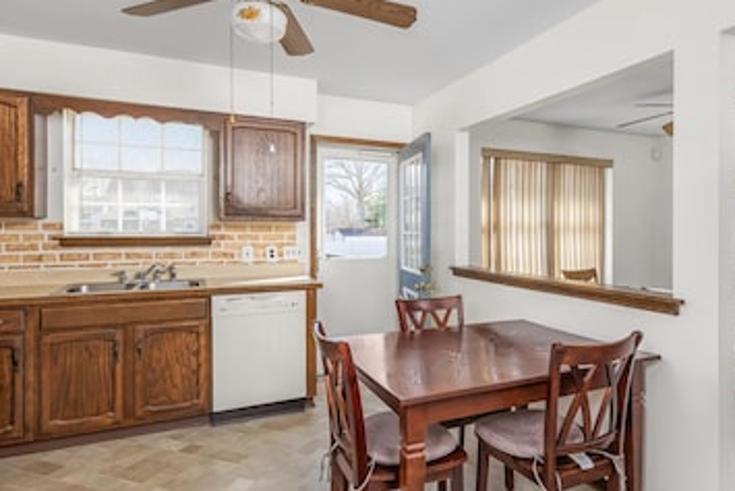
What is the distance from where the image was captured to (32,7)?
10.6ft

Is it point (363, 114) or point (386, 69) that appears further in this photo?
point (363, 114)

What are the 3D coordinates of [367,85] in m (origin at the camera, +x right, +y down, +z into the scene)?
(0.04, -1.26, 4.38)

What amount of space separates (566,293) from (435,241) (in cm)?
173

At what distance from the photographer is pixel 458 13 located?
2938mm

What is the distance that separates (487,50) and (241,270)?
95.7 inches

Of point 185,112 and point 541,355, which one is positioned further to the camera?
point 185,112

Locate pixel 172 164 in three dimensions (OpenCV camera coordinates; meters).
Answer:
(-1.39, -0.58, 4.16)

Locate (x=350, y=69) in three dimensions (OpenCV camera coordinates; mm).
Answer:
(-86, -1264, 3993)

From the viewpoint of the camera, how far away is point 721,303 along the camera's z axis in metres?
1.94

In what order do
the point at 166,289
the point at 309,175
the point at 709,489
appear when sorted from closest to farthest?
the point at 709,489 < the point at 166,289 < the point at 309,175

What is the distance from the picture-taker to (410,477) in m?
1.70

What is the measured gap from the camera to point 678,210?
2.16 m

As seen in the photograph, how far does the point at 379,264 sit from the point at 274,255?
1.02 meters

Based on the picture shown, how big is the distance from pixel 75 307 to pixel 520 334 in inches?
101

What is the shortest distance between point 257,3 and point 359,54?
167cm

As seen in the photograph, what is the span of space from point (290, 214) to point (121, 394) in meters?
1.67

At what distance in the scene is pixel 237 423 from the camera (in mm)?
3654

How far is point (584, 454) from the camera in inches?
73.5

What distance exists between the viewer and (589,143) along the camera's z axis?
5.39m

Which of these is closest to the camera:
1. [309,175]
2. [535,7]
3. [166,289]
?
[535,7]

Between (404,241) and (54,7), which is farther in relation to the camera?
(404,241)

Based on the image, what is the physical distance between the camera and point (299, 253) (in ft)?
14.7
